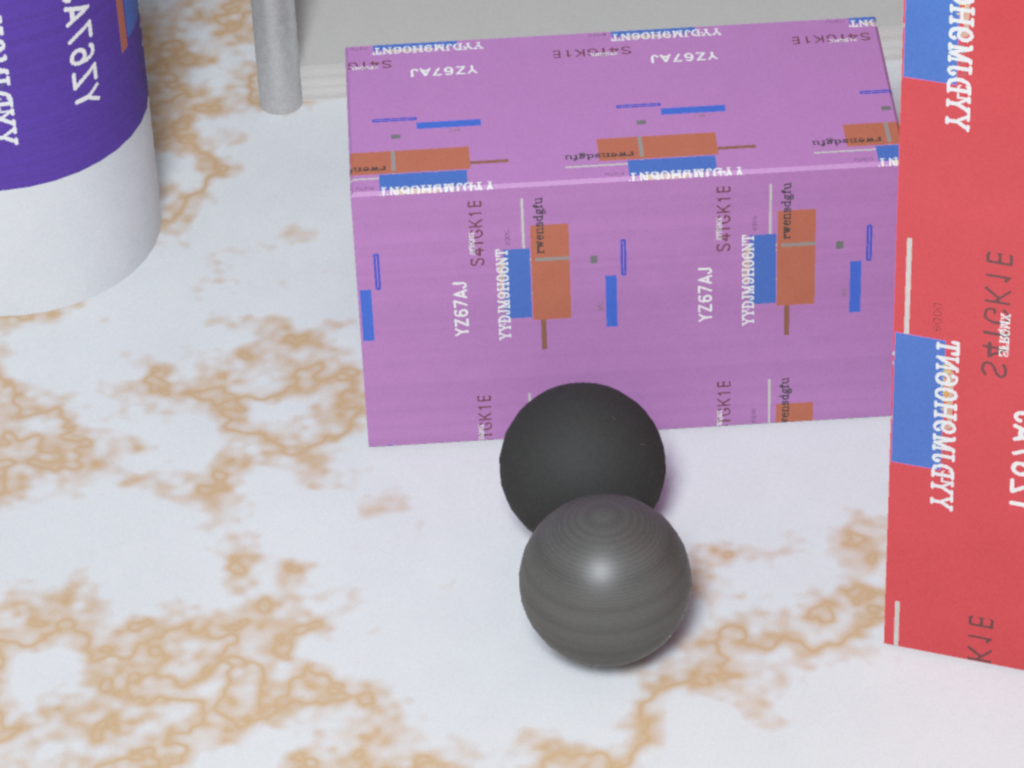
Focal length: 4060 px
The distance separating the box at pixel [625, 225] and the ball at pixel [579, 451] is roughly 58mm.
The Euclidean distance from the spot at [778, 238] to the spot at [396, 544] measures 118mm.
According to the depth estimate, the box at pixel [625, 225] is 970mm from the camera.
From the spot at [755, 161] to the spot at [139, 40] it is 177mm.
